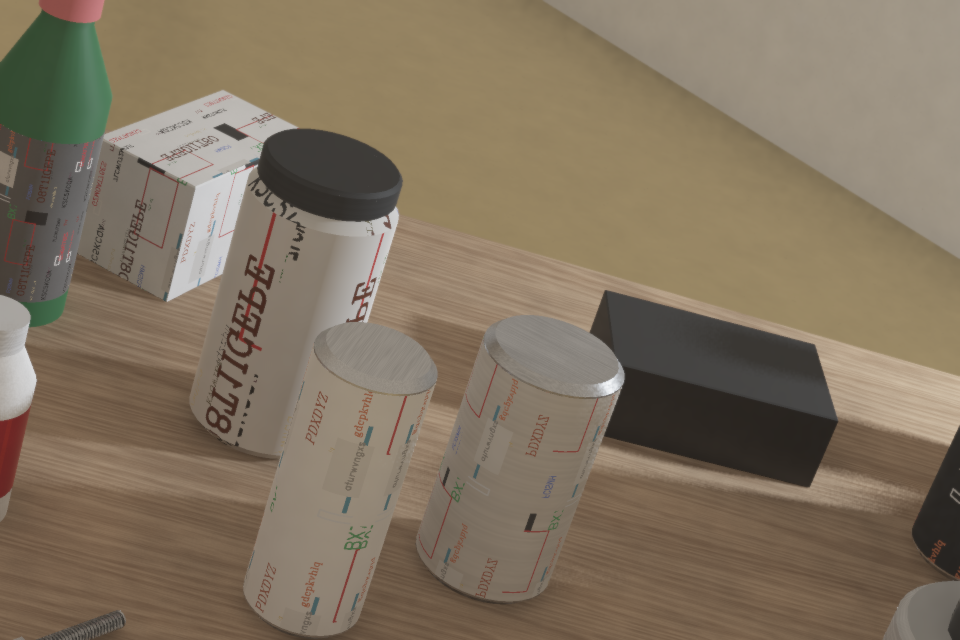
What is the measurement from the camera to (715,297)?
3.304 meters

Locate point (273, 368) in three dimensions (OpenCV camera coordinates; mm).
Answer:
(-98, 23, 1012)

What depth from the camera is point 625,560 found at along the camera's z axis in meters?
1.056

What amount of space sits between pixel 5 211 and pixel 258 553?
0.797 feet

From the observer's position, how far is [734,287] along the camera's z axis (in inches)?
132.17

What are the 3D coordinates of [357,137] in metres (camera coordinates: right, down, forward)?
(-0.197, -0.293, 3.440)

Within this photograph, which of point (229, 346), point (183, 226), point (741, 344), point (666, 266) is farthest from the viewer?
point (666, 266)

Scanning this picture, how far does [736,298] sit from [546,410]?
7.927 ft

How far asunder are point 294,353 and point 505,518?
0.430 feet

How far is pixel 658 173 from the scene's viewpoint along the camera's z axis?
3.679 m

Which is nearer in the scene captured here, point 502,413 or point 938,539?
point 502,413

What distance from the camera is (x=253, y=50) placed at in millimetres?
3633

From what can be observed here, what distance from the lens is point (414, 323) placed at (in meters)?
1.208

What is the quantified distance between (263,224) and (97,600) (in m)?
0.192

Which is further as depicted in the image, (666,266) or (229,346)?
(666,266)

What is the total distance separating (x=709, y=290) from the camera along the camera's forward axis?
10.893ft

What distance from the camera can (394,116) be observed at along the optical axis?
140.16 inches
